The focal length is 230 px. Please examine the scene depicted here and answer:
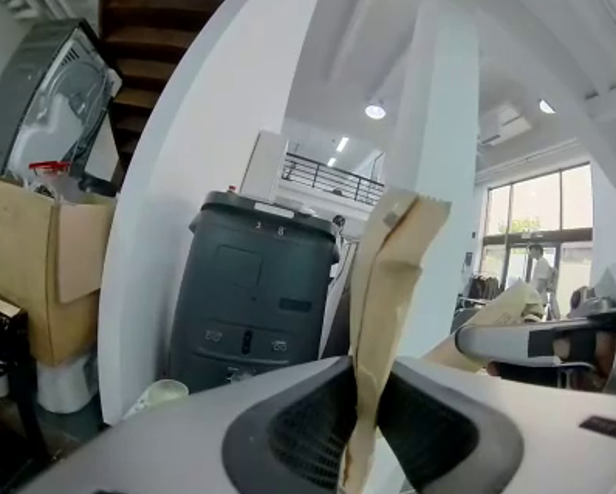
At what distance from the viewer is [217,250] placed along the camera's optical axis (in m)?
0.795

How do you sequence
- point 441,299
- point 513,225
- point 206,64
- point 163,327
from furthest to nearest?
point 513,225 → point 163,327 → point 206,64 → point 441,299

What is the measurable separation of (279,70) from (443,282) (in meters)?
2.286

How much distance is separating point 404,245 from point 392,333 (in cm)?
3.4

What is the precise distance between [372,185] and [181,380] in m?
6.414

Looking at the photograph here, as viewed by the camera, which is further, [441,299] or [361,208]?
[361,208]

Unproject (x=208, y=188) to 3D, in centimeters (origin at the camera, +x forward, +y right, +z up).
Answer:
(124.6, -54.7, 31.2)

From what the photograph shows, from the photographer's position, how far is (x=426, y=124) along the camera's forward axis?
22.17 inches

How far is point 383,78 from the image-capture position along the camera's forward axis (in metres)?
4.275

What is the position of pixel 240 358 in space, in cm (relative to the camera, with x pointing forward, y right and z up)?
(79.2, -24.6, -38.8)

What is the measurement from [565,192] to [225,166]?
6.954m

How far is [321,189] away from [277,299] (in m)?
5.556

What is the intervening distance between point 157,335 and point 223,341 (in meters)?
0.402

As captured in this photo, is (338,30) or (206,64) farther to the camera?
(338,30)

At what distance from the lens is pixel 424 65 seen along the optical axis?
2.099ft

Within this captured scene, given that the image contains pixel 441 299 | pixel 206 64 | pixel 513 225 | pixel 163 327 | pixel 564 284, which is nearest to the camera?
pixel 441 299

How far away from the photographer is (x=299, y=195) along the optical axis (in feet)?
19.587

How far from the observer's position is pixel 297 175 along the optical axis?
6183 millimetres

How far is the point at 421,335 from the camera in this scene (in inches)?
21.77

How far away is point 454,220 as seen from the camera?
0.571 metres

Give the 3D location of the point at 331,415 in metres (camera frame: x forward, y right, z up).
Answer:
(0.086, 0.007, -0.071)

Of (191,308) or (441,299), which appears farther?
(191,308)

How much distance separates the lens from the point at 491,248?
17.093ft
